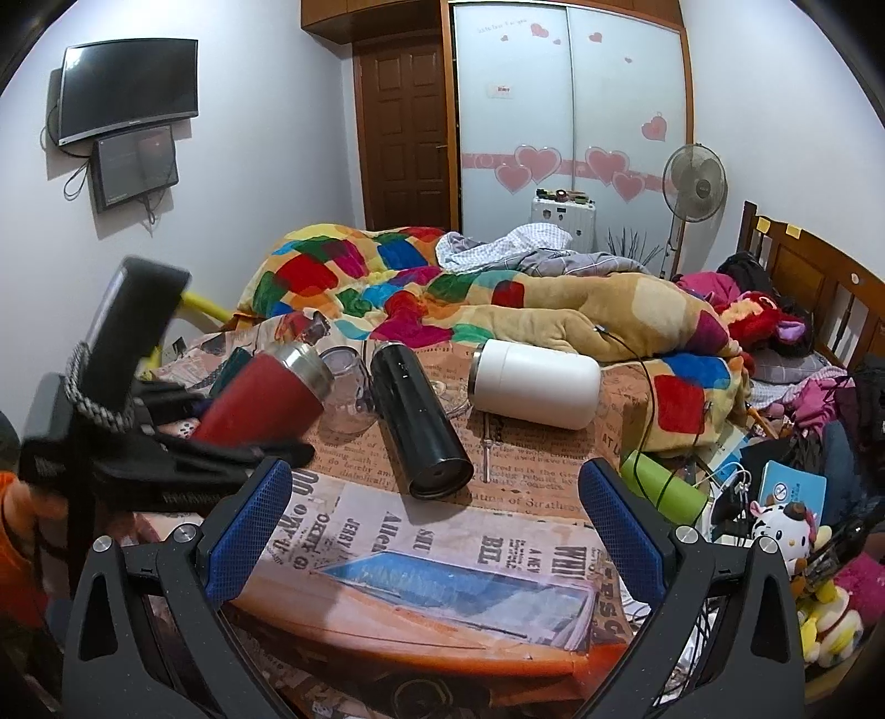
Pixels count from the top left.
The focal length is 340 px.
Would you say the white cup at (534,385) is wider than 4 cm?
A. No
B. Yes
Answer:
B.
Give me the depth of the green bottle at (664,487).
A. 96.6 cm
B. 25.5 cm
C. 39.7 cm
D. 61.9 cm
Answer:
C.
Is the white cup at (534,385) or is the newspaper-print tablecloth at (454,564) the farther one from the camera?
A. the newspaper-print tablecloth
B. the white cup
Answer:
B.
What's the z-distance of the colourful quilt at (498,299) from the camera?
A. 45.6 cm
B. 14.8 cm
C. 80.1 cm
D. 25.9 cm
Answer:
C.
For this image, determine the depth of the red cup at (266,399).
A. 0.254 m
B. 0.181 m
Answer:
B.
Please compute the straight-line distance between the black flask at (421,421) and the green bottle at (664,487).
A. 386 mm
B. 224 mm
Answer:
A.
